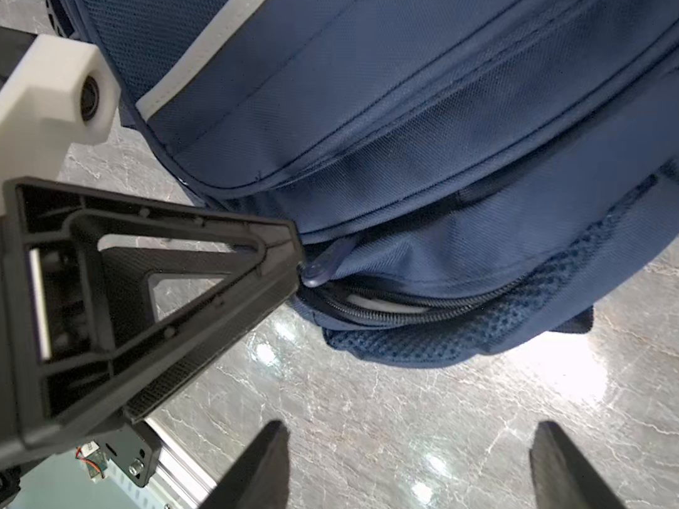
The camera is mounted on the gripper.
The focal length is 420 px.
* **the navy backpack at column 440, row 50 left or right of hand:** right
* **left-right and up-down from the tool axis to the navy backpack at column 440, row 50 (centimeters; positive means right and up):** 1.1, 7.1
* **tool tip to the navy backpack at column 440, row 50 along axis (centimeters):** 7.1
